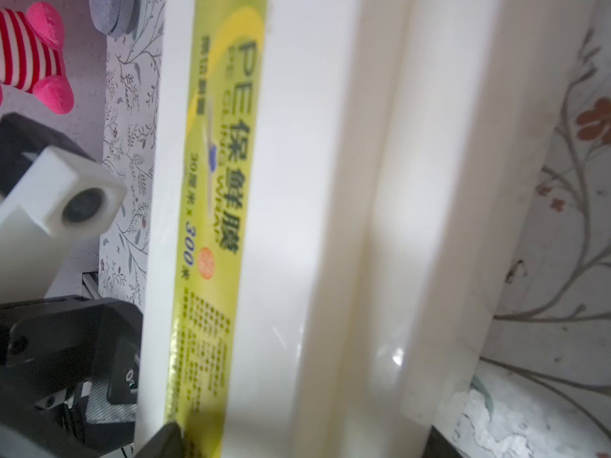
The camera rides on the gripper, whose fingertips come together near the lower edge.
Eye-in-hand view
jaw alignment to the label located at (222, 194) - Left 19 mm and up 69 mm
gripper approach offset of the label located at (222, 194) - 10 mm
